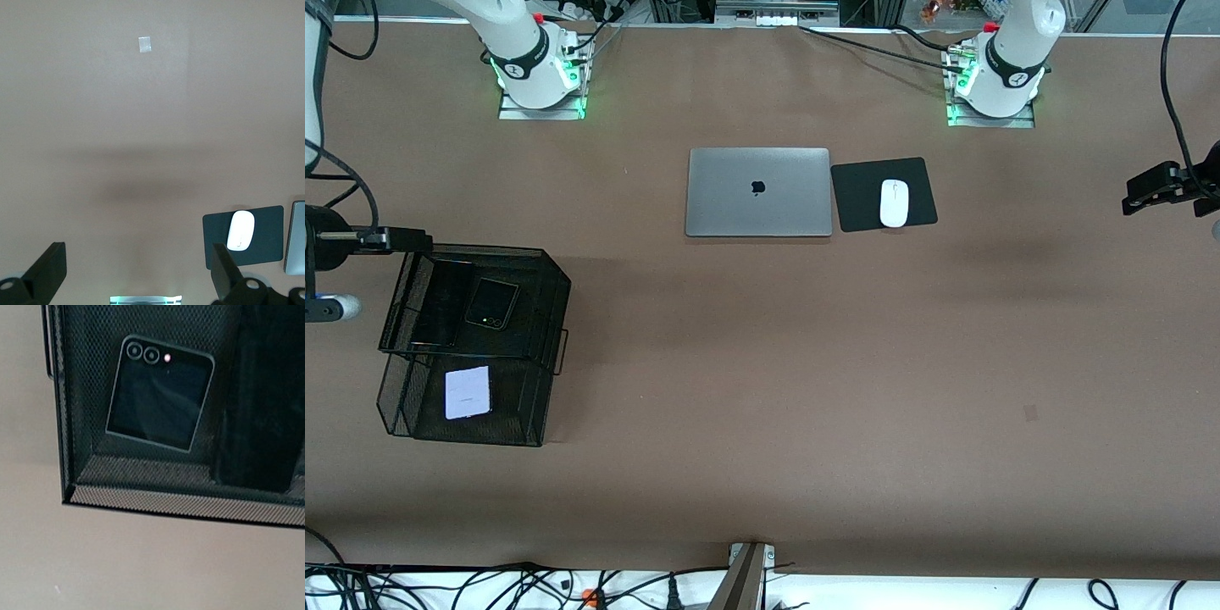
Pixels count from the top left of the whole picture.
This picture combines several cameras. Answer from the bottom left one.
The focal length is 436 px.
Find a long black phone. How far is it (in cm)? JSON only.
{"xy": [278, 391], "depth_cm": 33.1}
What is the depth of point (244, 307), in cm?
30.5
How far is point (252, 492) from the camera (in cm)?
38.4
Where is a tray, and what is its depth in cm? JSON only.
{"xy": [204, 501], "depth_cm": 39.0}
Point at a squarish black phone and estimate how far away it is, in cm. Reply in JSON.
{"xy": [157, 394], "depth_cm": 34.3}
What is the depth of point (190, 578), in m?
0.616
